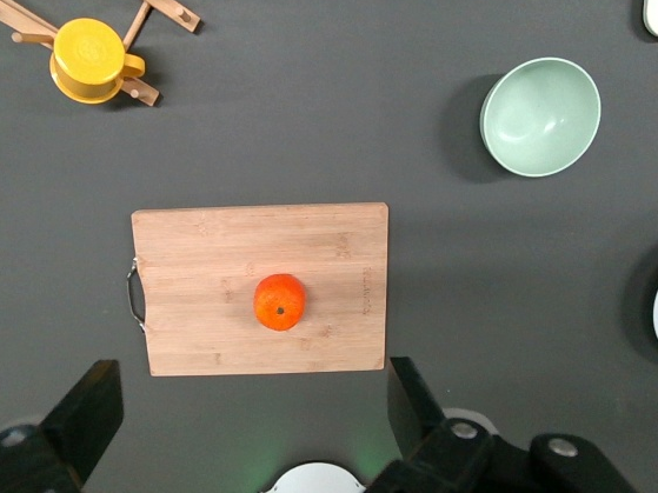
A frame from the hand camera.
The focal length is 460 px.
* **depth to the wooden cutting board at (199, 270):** 23.8 in
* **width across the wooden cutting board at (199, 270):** 12.8 in
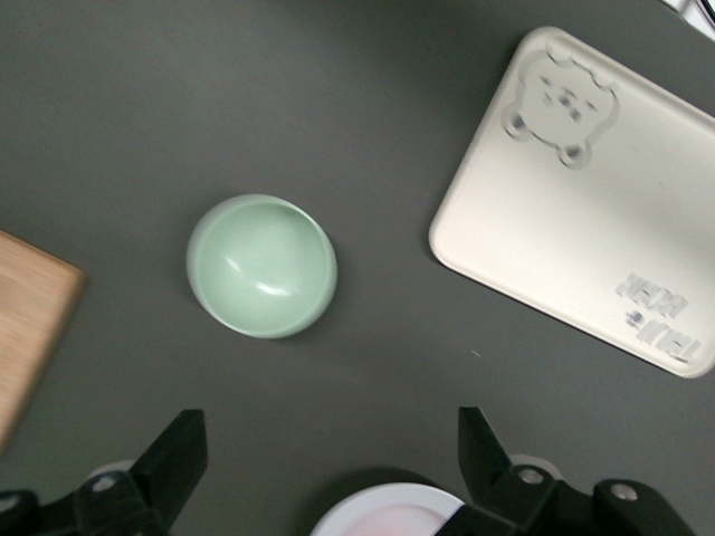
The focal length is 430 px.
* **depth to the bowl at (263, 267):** 17.9 in
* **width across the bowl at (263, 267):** 5.7 in
